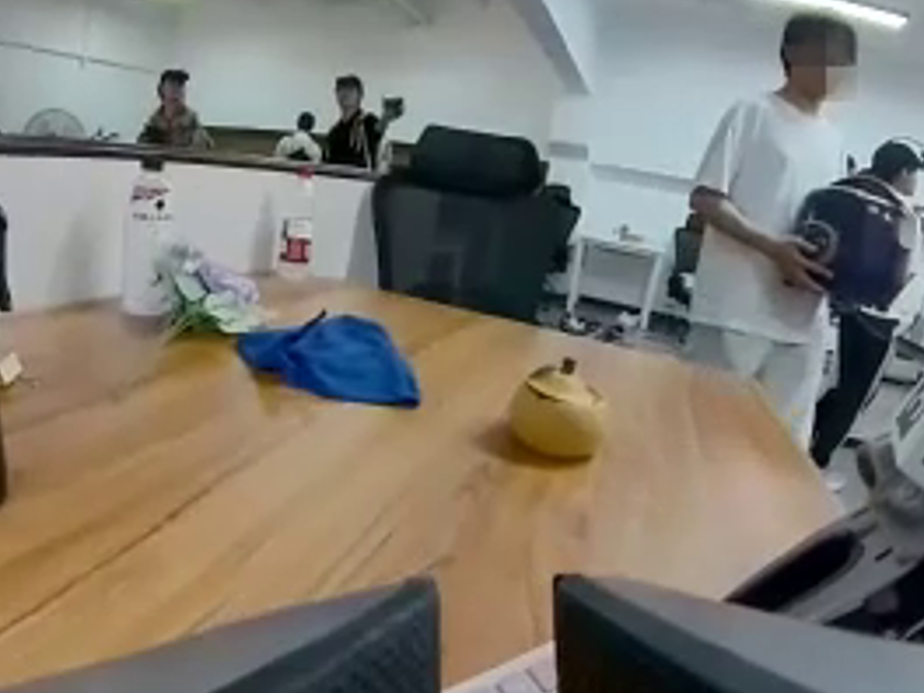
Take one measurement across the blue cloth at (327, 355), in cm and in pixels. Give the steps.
Actual span ≈ 20.3 cm
Endpoints: (235, 346), (406, 364)
Apparent span = √((406 − 235)² + (364 − 346)²) = 172 px
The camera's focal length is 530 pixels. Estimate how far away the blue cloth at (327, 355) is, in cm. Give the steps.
Depth = focal length × actual span / apparent span = 530 × 20.3 / 172 = 62.6 cm
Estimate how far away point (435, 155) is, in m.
1.322
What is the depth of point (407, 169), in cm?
133.2
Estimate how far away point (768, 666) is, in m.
0.061
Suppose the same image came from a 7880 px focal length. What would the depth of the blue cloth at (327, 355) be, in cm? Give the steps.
Depth = focal length × actual span / apparent span = 7880 × 20.3 / 172 = 930.0 cm
